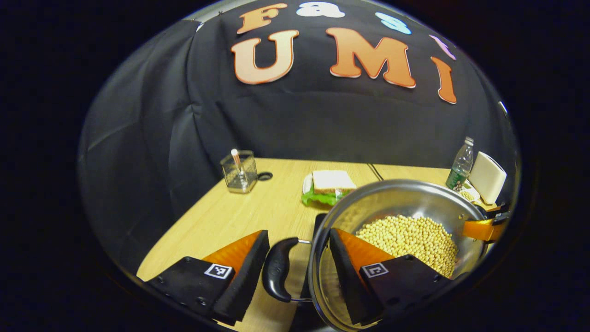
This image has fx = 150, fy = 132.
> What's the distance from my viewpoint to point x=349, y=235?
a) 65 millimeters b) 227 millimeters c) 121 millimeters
c)
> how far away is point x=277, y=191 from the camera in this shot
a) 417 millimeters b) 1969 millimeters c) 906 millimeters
a)
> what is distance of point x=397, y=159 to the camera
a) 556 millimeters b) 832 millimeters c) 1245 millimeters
a)
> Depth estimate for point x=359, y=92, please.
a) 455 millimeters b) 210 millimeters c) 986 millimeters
a)
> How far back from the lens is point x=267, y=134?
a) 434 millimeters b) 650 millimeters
b)
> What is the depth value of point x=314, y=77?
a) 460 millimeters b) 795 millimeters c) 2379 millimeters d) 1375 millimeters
a)
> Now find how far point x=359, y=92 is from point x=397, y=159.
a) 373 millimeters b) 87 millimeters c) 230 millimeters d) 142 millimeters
a)
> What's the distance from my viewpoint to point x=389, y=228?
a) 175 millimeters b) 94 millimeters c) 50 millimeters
a)
